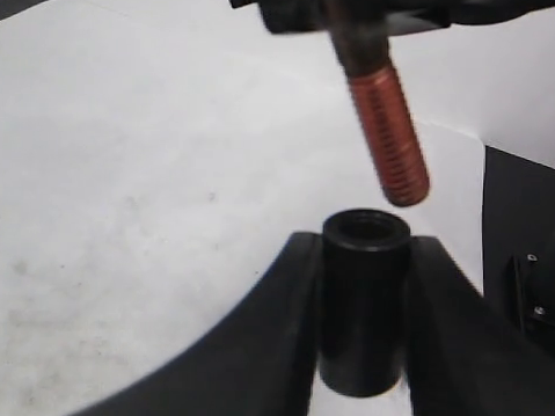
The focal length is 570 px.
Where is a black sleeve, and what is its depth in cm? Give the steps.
Location: (364, 294)
Endpoints: (363, 398), (367, 209)
Apparent size = √((367 − 363)² + (398 − 209)²) = 189 px
Physical size ≈ 3.6 cm
Distance from the camera = focal length × physical size ÷ apparent size = 570 × 3.6 ÷ 189 = 10.9 cm
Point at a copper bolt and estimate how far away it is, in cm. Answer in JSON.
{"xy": [389, 132], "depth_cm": 10.0}
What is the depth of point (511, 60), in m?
0.69
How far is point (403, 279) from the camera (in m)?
0.11
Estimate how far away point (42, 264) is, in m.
0.39
